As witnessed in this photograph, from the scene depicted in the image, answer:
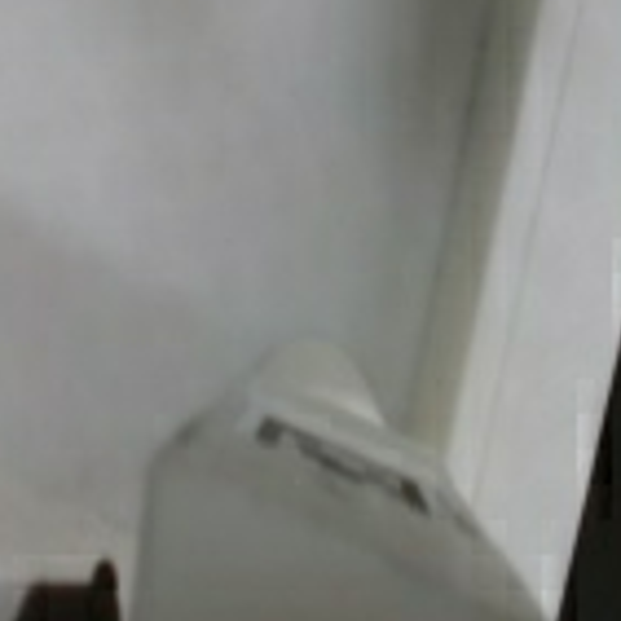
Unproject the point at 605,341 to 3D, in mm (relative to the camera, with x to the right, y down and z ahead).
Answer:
(55, 3, 129)

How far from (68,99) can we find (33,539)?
48 mm

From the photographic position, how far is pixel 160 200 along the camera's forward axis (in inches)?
5.67

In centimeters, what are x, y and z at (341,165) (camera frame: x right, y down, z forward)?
(0.7, -1.7, 14.7)

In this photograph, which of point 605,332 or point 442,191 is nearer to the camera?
point 605,332

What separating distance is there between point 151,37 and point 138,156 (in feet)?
0.04

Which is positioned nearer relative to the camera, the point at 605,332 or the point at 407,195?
the point at 605,332

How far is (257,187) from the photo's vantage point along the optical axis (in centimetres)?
14.6

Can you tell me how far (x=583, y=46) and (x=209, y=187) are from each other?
75 millimetres

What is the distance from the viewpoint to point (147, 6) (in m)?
0.14

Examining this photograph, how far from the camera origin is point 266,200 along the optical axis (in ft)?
0.48

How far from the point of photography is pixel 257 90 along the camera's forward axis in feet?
0.47

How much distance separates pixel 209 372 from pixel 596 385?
7.7 centimetres

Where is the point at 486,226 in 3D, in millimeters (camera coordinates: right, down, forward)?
(33, -9, 129)

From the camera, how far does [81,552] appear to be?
13.7 centimetres

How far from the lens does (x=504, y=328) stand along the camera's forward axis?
127mm

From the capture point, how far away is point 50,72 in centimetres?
14.0

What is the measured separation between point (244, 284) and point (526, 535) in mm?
63

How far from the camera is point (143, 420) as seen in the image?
0.484ft

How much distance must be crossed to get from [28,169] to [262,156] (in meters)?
0.05
